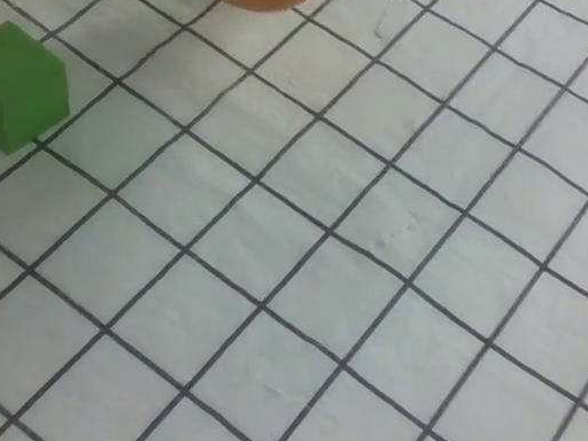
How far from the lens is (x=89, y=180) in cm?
43.9

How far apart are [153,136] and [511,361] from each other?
0.592 ft

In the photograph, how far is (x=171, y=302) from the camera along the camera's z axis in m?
0.412

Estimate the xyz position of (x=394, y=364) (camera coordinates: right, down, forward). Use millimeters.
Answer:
(39, 56, 410)

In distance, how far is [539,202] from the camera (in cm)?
46.6

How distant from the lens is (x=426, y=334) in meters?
0.420

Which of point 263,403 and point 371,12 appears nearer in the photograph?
point 263,403

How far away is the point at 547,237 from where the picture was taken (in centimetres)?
45.6

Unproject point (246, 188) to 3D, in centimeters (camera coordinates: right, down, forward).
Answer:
(-2.1, -1.4, 44.9)

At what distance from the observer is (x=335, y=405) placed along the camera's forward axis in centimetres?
39.7

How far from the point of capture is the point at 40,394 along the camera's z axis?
15.08 inches

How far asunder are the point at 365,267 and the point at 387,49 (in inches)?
5.07

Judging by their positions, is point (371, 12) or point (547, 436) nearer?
point (547, 436)

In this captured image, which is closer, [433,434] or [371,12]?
[433,434]

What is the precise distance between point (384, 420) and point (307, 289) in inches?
2.43

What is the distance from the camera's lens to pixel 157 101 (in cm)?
47.0

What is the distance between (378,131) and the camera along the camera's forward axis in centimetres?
47.8

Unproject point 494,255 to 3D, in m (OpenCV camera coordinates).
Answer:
(0.086, 0.015, 0.446)

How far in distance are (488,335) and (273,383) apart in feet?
0.298

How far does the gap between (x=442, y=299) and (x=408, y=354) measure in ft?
0.102

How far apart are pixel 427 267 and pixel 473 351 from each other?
0.042 m
